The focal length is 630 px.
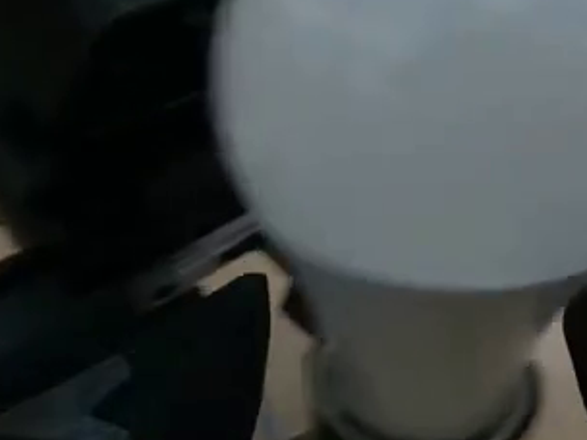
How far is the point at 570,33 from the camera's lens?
0.062 m

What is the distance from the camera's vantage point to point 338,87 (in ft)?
0.217

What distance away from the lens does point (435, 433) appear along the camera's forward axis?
10.1 cm

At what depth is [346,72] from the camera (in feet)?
0.214

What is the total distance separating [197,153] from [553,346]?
158 mm

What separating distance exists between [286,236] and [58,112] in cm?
5.8

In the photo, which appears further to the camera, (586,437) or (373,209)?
(586,437)

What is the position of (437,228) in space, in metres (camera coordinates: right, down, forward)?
(0.016, 0.001, 0.068)

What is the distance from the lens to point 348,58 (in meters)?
0.065

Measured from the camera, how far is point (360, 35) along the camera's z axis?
65mm

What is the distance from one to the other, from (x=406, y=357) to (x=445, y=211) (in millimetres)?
26

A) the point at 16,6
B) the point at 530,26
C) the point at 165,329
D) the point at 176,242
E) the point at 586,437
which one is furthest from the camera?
the point at 586,437

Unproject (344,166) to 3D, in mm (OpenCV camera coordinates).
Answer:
(6, -6, 68)

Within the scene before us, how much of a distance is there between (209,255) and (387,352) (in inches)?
2.93

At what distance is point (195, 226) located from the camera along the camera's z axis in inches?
5.67

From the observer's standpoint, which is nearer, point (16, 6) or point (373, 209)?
point (373, 209)

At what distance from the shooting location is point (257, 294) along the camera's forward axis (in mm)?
100

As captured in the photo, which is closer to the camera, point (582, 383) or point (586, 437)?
point (582, 383)

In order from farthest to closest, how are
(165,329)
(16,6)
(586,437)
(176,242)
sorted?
(586,437) > (176,242) > (16,6) > (165,329)

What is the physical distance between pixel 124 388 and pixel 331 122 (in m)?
0.036

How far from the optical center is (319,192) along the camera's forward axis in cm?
7.0

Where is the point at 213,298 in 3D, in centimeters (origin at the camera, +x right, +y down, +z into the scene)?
(-1.2, 1.2, 9.7)
